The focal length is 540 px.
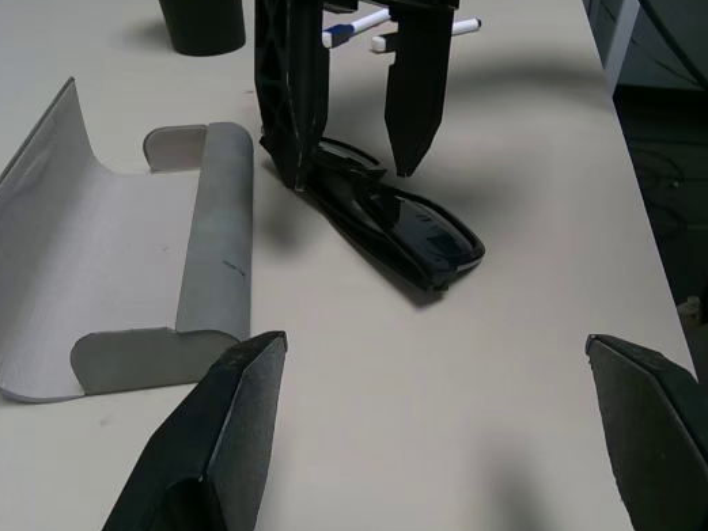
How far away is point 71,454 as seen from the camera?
0.169 meters

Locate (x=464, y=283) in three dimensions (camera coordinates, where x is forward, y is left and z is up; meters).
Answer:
(0.221, -0.046, -0.007)

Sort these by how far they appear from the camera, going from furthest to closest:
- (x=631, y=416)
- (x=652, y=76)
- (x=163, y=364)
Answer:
(x=652, y=76) > (x=163, y=364) > (x=631, y=416)

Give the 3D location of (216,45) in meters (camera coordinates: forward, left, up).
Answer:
(0.437, 0.109, 0.176)

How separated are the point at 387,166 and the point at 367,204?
0.215 feet

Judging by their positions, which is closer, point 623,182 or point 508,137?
point 623,182

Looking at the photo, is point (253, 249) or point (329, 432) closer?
point (329, 432)

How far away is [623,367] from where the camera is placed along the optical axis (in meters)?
0.099

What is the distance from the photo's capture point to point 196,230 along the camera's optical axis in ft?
0.707

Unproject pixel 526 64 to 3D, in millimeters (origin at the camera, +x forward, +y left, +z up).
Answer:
(407, -133, 155)

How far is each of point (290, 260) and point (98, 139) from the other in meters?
0.178

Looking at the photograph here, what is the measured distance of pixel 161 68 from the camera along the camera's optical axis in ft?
1.389

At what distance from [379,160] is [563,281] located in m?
0.128

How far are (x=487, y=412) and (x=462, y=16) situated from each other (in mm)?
438

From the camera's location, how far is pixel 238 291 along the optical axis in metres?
0.200

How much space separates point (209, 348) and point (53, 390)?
57 millimetres

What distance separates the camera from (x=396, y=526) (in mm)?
145

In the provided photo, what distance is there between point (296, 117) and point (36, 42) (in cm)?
39.4

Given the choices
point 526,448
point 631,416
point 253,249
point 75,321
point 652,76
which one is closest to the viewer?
point 631,416

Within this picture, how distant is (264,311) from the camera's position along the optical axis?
214 millimetres

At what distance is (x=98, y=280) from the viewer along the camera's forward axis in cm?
23.3

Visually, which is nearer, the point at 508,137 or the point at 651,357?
the point at 651,357

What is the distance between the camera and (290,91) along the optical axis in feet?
0.668
